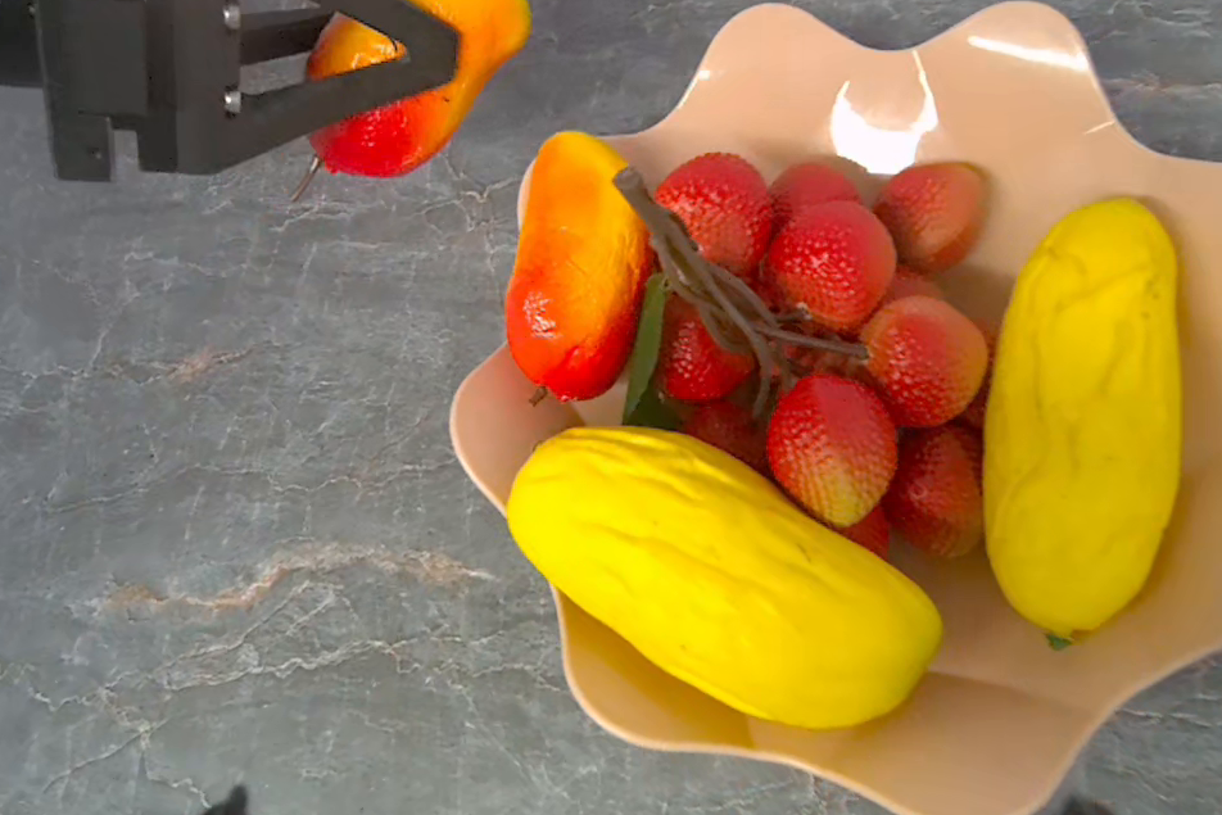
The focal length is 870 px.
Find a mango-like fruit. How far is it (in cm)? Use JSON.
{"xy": [574, 300], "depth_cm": 27.3}
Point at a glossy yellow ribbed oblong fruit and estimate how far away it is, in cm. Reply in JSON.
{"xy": [651, 525], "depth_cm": 22.9}
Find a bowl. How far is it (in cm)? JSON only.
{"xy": [992, 96], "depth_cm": 30.2}
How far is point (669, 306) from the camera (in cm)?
26.3
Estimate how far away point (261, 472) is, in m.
0.37
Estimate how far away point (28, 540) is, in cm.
38.8
